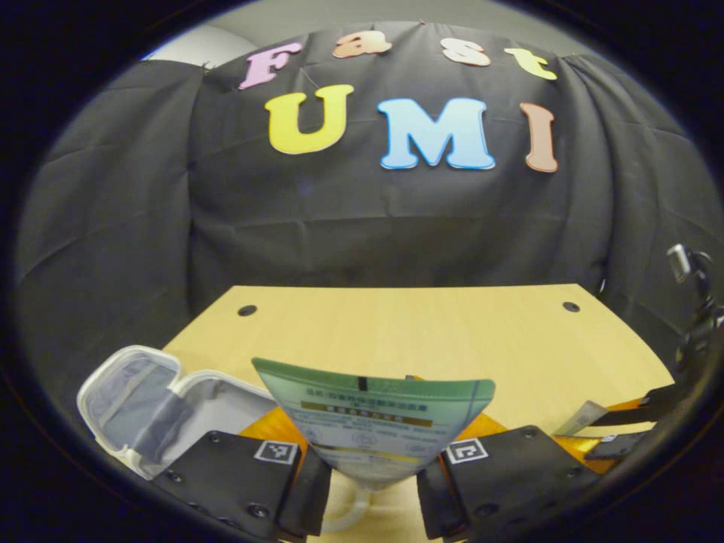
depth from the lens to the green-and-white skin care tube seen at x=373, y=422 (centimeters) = 6.2
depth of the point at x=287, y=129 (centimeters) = 79.0
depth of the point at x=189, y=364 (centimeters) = 38.3
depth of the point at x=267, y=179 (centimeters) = 87.6
